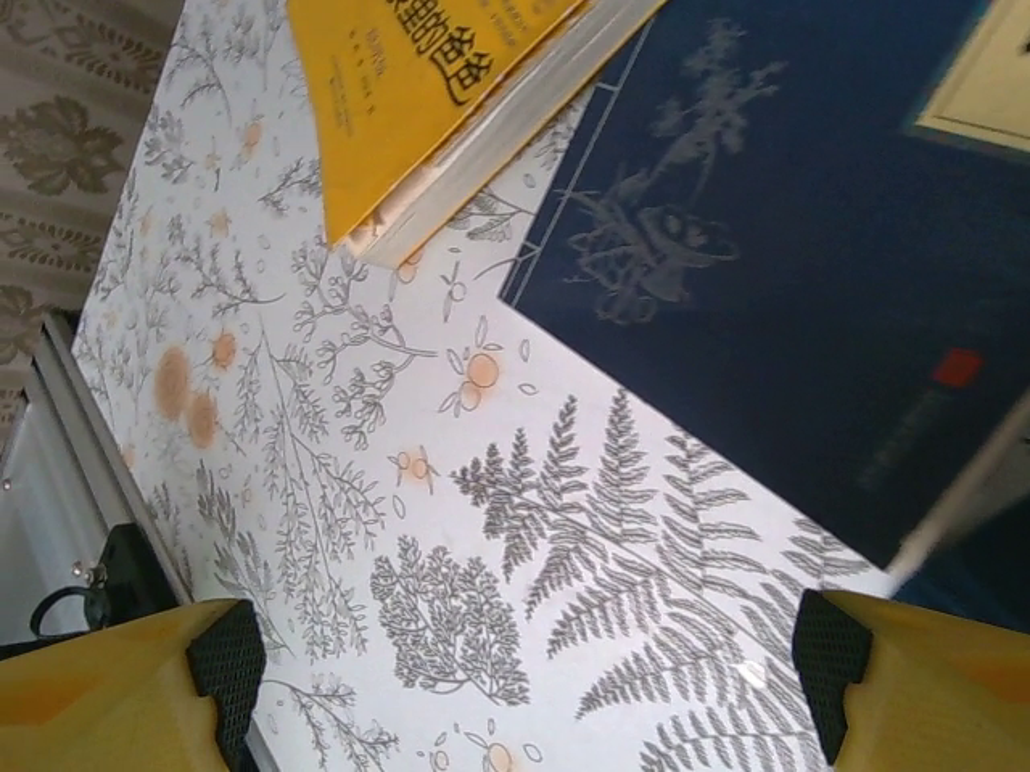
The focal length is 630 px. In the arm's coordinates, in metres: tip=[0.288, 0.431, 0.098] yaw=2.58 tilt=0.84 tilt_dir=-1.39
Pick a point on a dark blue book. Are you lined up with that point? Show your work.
Dark blue book: pixel (773, 242)
Spot straight below the gripper: (719, 562)
Error right in the image ≈ 0.023 m
Error up in the image ≈ 0.074 m
Image right, in the arm's axes = (cos(yaw), sin(yaw)) = (cos(2.58), sin(2.58)) = (-0.846, 0.533)
Image up, in the arm's axes = (-sin(yaw), cos(yaw)) = (-0.533, -0.846)
Move = error right × image right + error up × image up = 0.023 × (-0.846, 0.533) + 0.074 × (-0.533, -0.846) = (-0.059, -0.050) m
Goal = tip + move = (0.288, 0.431) + (-0.059, -0.050) = (0.229, 0.381) m
Distance to move = √((-0.059)² + (-0.050)²) = 0.077 m
Lined up (within 0.02 m)? 0.077 ≥ 0.02, so no
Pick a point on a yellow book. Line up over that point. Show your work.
Yellow book: pixel (422, 66)
Spot straight below the gripper: (719, 562)
Error right in the image ≈ -0.077 m
Error up in the image ≈ 0.154 m
Image right, in the arm's axes = (cos(yaw), sin(yaw)) = (cos(2.58), sin(2.58)) = (-0.846, 0.533)
Image up, in the arm's axes = (-sin(yaw), cos(yaw)) = (-0.533, -0.846)
Move = error right × image right + error up × image up = -0.077 × (-0.846, 0.533) + 0.154 × (-0.533, -0.846) = (-0.017, -0.171) m
Goal = tip + move = (0.288, 0.431) + (-0.017, -0.171) = (0.271, 0.260) m
Distance to move = √((-0.017)² + (-0.171)²) = 0.172 m
Lined up already (within 0.02 m)? 0.172 ≥ 0.02, so no
